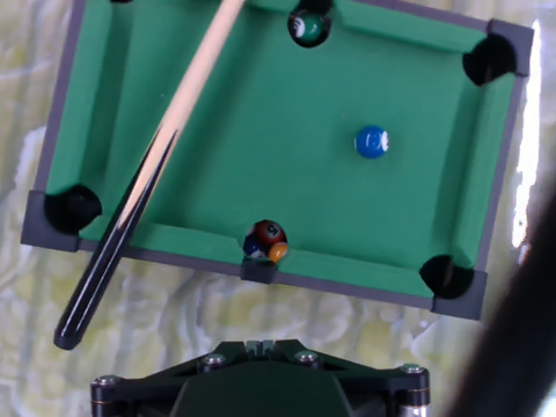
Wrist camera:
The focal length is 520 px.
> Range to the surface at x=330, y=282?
40.1 centimeters
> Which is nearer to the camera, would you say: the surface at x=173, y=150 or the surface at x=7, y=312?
the surface at x=173, y=150
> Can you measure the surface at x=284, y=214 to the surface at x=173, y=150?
10.1 centimeters
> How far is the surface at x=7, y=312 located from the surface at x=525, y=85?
50.6 centimeters
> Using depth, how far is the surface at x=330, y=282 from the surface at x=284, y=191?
7.9 centimeters
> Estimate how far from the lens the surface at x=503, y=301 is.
49.5 centimeters
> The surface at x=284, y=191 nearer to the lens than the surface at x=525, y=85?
yes
